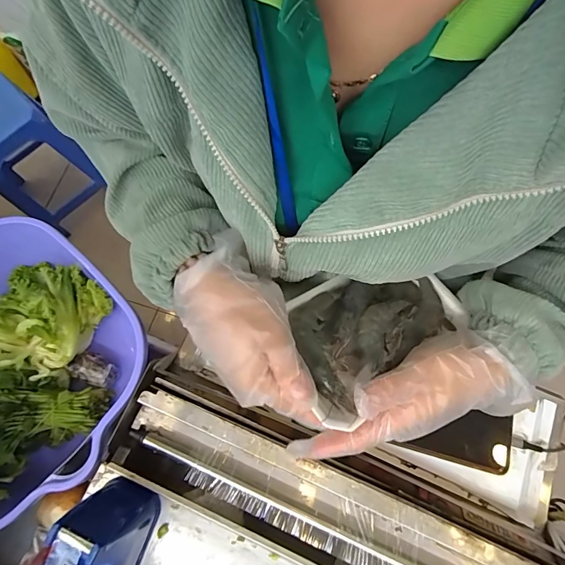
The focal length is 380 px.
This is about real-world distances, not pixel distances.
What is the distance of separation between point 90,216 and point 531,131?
1540 mm

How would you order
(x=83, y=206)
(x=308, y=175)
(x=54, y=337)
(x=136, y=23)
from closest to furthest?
(x=136, y=23)
(x=308, y=175)
(x=54, y=337)
(x=83, y=206)

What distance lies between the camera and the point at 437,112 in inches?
7.33

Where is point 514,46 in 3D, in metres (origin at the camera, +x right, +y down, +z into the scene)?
(0.097, -0.099, 0.153)

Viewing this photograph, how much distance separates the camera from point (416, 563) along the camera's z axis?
1.173 feet

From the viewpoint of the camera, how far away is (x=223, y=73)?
0.681 ft

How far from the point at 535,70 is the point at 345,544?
40.7cm

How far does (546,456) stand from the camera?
0.429 metres

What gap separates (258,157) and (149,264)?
0.140 m

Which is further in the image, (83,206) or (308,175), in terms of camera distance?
(83,206)

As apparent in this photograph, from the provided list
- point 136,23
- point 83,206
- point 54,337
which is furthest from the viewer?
point 83,206

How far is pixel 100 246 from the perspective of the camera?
1.426 meters

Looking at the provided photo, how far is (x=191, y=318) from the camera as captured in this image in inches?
11.40

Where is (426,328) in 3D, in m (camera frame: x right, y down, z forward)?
(0.134, 0.043, 0.347)

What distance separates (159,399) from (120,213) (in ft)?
0.655

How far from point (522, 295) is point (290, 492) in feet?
0.940

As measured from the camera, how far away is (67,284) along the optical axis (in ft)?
1.704

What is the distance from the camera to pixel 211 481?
0.391m

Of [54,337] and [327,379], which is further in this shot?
[54,337]

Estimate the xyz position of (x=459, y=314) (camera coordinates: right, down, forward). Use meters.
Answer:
(0.173, 0.031, 0.362)

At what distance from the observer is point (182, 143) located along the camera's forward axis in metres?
0.314

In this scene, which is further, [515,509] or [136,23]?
[515,509]

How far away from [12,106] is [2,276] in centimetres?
82.9
